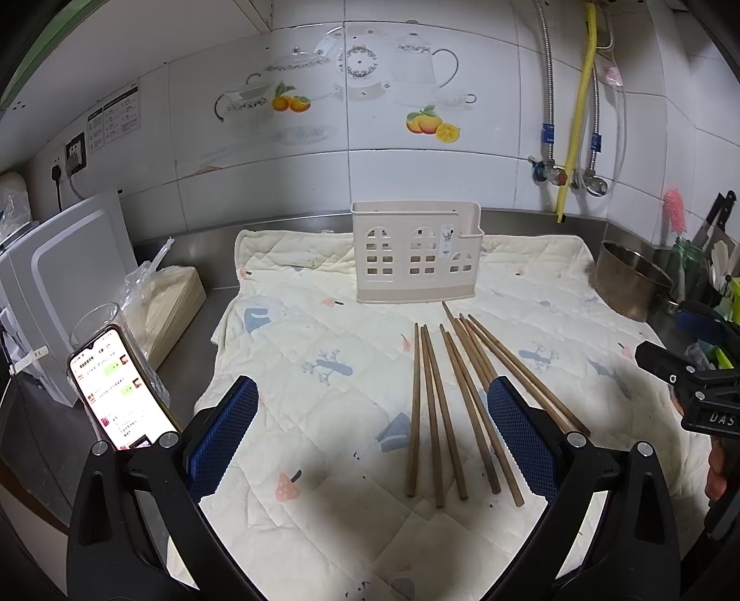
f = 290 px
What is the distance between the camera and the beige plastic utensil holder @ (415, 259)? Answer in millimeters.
I'd estimate 398 mm.
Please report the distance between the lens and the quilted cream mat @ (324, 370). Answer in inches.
It's 12.5 in away.
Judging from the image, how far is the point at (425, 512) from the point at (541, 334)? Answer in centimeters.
Looks like 29.1 cm.
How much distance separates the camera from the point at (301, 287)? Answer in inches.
About 18.1 in from the camera.
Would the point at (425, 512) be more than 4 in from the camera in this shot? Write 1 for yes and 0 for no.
1
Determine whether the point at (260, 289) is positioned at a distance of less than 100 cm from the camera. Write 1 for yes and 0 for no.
1
